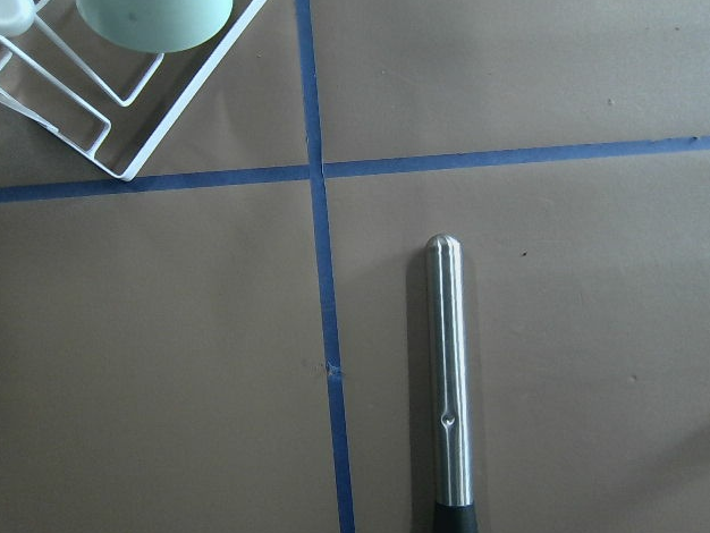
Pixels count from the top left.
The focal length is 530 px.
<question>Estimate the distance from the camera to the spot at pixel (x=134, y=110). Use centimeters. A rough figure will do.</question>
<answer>Maybe 34 centimeters.</answer>
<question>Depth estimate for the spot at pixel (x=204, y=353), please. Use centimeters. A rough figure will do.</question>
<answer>It's 35 centimeters away.</answer>
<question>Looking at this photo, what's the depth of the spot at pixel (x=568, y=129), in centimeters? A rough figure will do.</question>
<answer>36 centimeters, roughly.</answer>
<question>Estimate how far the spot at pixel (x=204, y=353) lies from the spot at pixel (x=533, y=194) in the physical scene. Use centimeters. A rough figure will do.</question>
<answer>Estimated: 25 centimeters.</answer>
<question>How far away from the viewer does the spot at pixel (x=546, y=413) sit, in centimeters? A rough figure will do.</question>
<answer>I'd say 36 centimeters.</answer>
